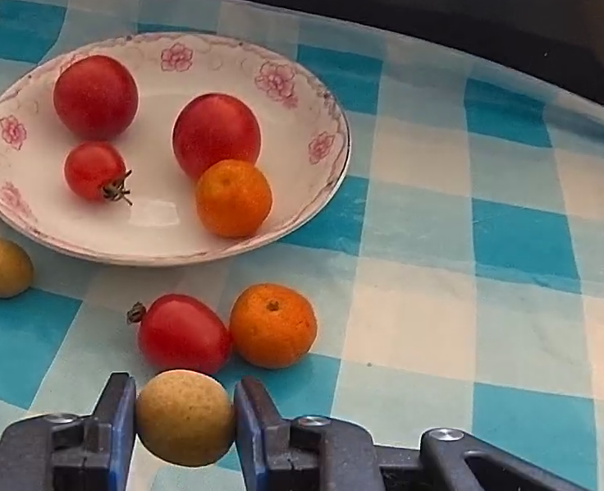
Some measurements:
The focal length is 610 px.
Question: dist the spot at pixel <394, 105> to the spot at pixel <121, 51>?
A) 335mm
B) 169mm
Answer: B) 169mm

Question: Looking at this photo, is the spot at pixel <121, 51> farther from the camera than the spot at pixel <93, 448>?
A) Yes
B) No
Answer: A) Yes

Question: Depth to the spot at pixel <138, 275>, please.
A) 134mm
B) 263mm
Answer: B) 263mm

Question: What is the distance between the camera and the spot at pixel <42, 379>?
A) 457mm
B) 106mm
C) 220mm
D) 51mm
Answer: C) 220mm

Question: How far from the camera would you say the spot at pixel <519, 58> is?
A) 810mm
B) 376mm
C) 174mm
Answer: B) 376mm

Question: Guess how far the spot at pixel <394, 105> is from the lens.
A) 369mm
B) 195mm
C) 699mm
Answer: A) 369mm

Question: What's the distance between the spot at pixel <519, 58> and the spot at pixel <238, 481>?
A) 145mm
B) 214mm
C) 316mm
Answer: C) 316mm

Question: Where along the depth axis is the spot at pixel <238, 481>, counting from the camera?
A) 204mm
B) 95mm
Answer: A) 204mm

